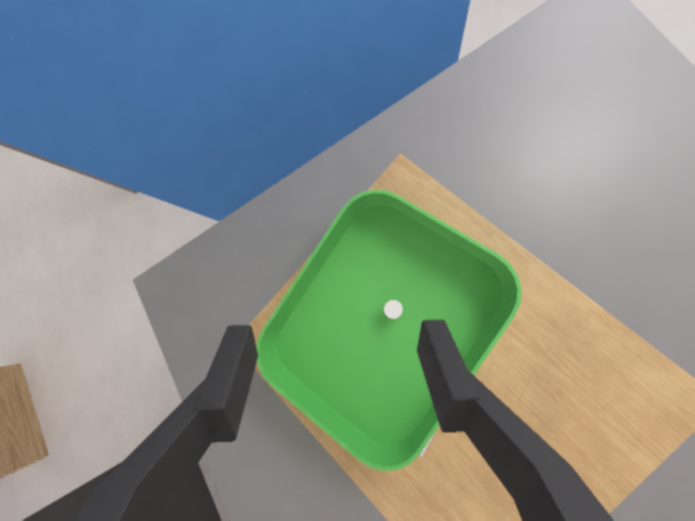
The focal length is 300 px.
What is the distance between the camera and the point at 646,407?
348 millimetres

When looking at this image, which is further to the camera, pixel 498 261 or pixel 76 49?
pixel 76 49

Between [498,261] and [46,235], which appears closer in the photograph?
[498,261]

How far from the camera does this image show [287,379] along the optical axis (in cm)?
41.1

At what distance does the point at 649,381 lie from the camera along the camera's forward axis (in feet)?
1.15

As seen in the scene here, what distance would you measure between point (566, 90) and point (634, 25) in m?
0.12

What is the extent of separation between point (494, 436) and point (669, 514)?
0.47m

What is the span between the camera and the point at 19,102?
0.42m

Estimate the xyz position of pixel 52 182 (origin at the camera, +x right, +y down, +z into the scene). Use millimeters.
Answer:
(-1821, -481, 1847)

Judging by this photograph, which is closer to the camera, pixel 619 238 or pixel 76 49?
pixel 619 238

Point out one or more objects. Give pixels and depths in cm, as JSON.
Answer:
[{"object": "cap", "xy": [392, 308], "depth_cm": 39.3}, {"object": "bin", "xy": [368, 350], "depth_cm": 41.7}]

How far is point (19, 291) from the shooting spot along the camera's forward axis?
181.0 centimetres

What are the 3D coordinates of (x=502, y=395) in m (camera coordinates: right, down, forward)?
(0.197, 0.171, 0.380)

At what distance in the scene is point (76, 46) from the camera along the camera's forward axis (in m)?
0.40

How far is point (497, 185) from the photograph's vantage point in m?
0.41

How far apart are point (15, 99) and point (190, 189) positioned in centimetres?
35.4

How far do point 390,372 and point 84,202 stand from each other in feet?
7.14

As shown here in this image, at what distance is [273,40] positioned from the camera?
0.53m
